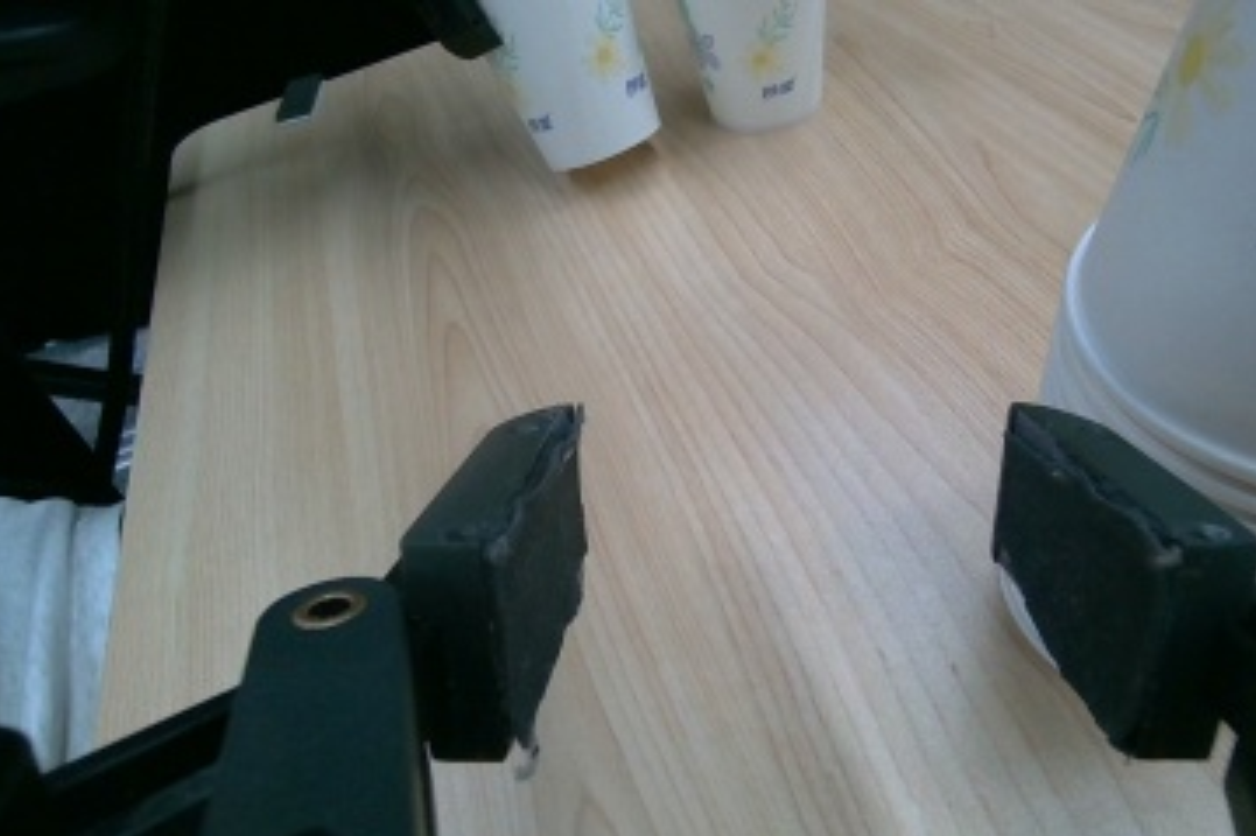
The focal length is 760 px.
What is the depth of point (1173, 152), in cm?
9.7
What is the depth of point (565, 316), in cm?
28.7
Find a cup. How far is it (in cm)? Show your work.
Pixel: (753, 36)
Edges: (701, 66), (820, 66)
Apparent size = 820 − 701 = 119 px
Physical size ≈ 5.1 cm
Distance from the camera = focal length × physical size / apparent size = 760 × 5.1 / 119 = 32.6 cm
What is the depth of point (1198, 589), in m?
0.068
